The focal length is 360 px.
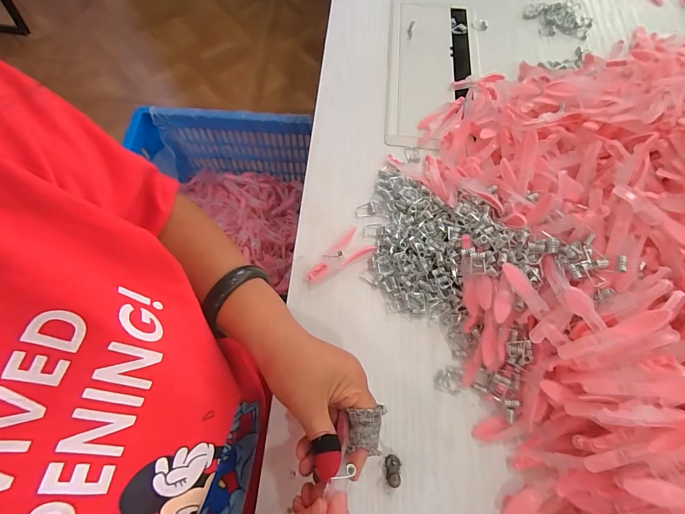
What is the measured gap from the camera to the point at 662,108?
14.67 inches

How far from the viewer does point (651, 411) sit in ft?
0.874

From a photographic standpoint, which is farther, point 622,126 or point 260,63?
point 260,63

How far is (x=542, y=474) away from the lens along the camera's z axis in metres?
0.314

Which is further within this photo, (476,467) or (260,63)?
(260,63)

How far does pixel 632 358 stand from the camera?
285 mm

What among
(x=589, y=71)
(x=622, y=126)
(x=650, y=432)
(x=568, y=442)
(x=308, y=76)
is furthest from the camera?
(x=308, y=76)

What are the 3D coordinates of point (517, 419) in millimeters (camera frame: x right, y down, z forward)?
(161, 149, 336)

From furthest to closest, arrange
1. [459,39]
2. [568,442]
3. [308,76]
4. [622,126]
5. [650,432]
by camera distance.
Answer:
[308,76] > [459,39] > [622,126] > [568,442] > [650,432]

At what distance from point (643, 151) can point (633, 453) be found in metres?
0.267

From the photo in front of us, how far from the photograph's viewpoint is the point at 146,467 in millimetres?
236

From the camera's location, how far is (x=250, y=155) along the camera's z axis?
1.054 m

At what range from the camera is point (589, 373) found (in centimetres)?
29.4

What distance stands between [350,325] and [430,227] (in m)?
0.136

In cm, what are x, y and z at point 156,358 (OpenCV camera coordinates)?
(-12.3, 6.7, 24.1)

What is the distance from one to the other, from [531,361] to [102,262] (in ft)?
1.130

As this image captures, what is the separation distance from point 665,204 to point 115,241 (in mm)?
443

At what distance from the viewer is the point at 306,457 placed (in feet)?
0.906

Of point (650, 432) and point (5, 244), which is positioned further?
point (650, 432)

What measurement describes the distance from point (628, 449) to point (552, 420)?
5.7cm

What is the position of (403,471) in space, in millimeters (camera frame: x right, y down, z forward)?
(54, 188, 321)

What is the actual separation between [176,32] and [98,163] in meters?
1.710

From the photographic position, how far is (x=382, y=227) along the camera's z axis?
16.34 inches
